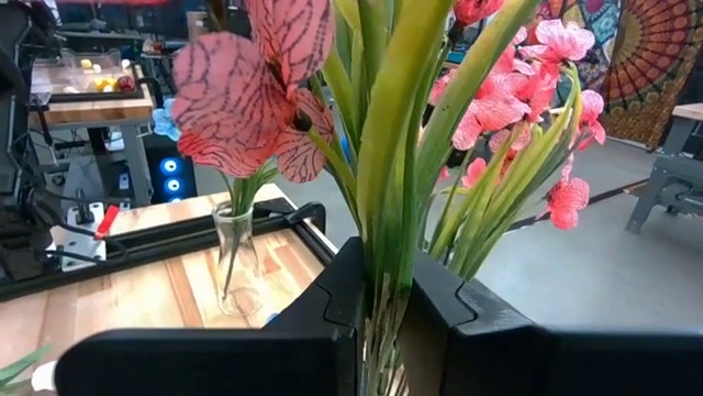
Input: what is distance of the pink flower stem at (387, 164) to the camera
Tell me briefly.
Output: Maybe 8 centimeters.
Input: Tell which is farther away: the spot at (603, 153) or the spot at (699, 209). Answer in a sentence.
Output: The spot at (603, 153) is further.
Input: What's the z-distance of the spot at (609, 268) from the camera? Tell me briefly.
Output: 204 centimeters from the camera.
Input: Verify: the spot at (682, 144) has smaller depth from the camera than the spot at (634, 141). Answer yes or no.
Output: Yes.
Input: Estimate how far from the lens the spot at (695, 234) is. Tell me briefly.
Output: 242 centimeters, roughly.
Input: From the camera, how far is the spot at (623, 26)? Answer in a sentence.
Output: I'd estimate 407 centimeters.
